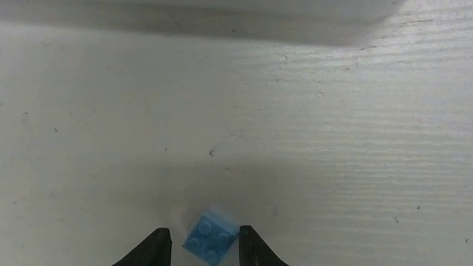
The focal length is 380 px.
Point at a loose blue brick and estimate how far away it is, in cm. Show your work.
Location: (212, 237)
Opposite edges: (199, 257), (224, 217)
Apparent size = √((224 − 199)² + (257 − 217)²) = 47 px
True size ≈ 1.8 cm
Depth = focal length × true size / apparent size = 380 × 1.8 / 47 = 14.6 cm
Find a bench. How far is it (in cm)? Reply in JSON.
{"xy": [51, 144], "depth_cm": 16.2}
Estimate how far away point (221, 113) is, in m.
0.147
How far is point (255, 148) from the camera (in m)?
0.147
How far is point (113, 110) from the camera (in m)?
0.154
